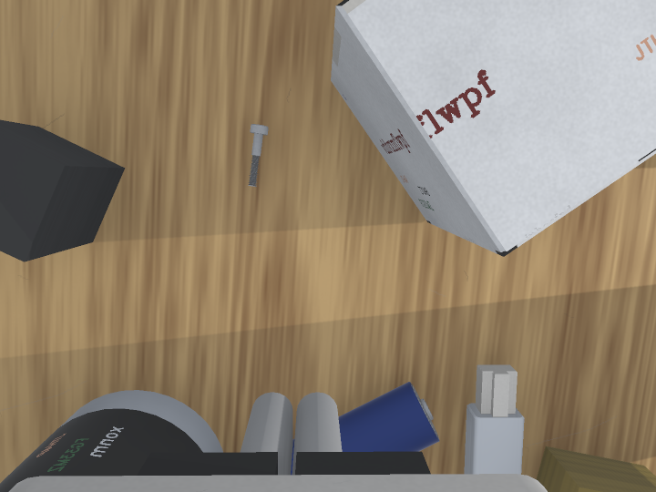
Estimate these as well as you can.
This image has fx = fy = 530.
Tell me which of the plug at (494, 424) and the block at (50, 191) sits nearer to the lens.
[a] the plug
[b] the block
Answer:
b
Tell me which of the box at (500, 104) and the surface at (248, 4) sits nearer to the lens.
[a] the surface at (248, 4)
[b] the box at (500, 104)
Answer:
b
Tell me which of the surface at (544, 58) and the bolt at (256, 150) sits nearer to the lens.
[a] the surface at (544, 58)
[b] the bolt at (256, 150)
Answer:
a
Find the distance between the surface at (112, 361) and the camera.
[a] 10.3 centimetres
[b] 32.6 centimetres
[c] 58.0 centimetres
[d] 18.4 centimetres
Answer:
d
